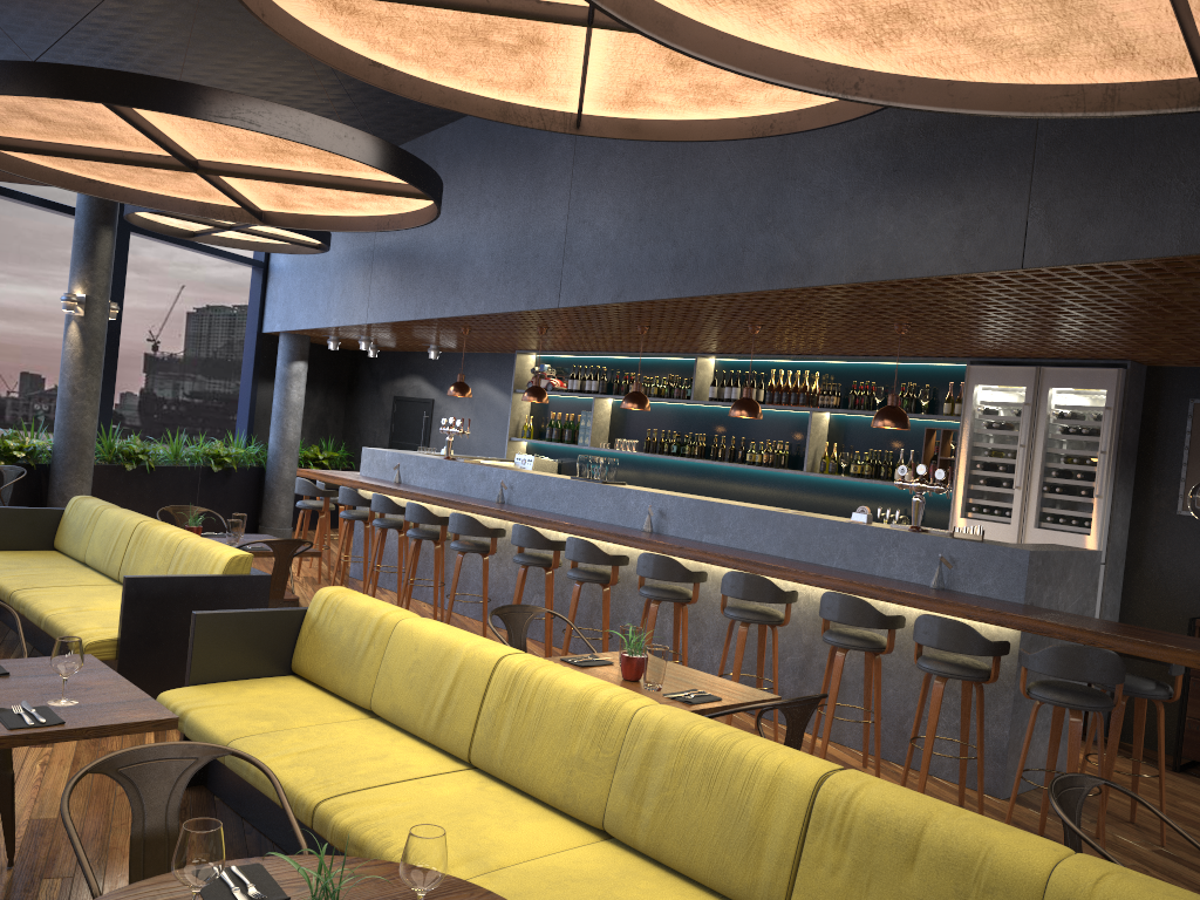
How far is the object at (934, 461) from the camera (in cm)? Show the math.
Endpoints: (937, 438), (930, 479)
Actual size ≈ 33.5 cm
Size in the image = √((937 - 930)² + (479 - 438)²) = 42 px
Focal length ≈ 1040 px
Distance from the camera = focal length · actual size / size in the image = 1040 · 33.5 / 42 = 829.5 cm
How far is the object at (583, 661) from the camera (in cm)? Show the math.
Endpoints: (563, 662), (611, 659)
Actual size ≈ 21.7 cm
Size in the image = √((611 - 563)² + (662 - 659)²) = 48 px
Distance from the camera = focal length · actual size / size in the image = 1040 · 21.7 / 48 = 470.2 cm
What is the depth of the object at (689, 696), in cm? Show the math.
Endpoints: (665, 697), (721, 697)
Actual size ≈ 22.8 cm
Size in the image = 721 - 665 = 56 px
Distance from the camera = focal length · actual size / size in the image = 1040 · 22.8 / 56 = 423.4 cm
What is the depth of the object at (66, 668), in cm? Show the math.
Endpoints: (68, 636), (65, 706)
Actual size ≈ 22.5 cm
Size in the image = √((68 - 65)² + (706 - 636)²) = 70 px
Distance from the camera = focal length · actual size / size in the image = 1040 · 22.5 / 70 = 334.3 cm
